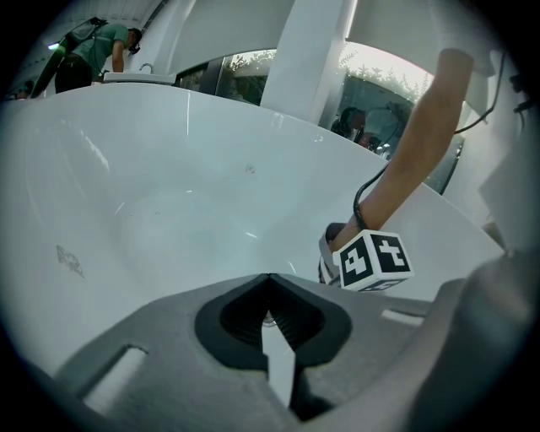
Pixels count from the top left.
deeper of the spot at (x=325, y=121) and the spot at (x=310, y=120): The spot at (x=325, y=121).
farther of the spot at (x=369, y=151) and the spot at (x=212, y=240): The spot at (x=212, y=240).
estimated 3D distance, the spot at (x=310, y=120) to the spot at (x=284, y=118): 132 millimeters.
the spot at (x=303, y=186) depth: 358 millimeters.
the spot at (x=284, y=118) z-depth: 327 millimeters.
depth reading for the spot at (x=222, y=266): 362 millimeters.
